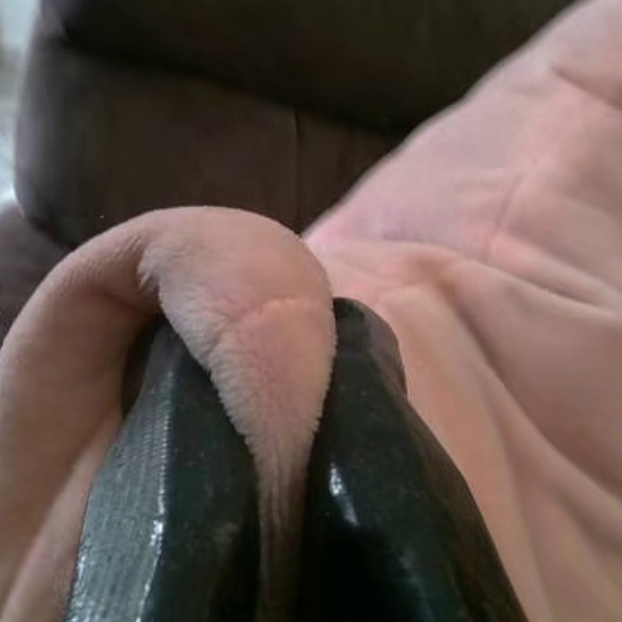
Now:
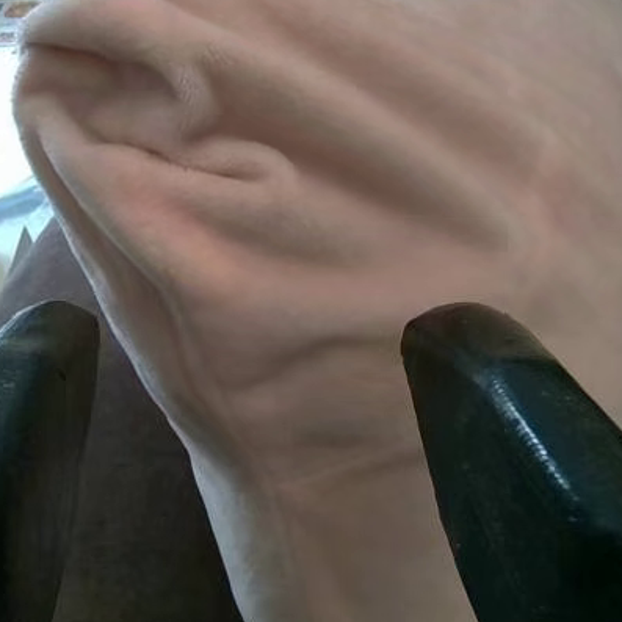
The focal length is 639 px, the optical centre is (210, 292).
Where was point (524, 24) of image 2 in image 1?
hidden
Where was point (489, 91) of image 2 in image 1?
hidden
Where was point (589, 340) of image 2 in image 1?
hidden
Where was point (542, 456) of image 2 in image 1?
on the gripper
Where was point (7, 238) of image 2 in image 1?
out of view
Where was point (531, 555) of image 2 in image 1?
on the gripper
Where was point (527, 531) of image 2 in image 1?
on the gripper
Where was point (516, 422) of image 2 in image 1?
on the gripper
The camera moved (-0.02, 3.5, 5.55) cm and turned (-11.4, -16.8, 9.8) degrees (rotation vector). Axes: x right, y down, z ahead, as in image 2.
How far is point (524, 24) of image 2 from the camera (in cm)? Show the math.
Same point in image 1: hidden, so can't triangulate
Depth: about 19.4 cm
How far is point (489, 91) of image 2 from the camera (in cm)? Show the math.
Same point in image 1: hidden, so can't triangulate
Depth: about 14.7 cm
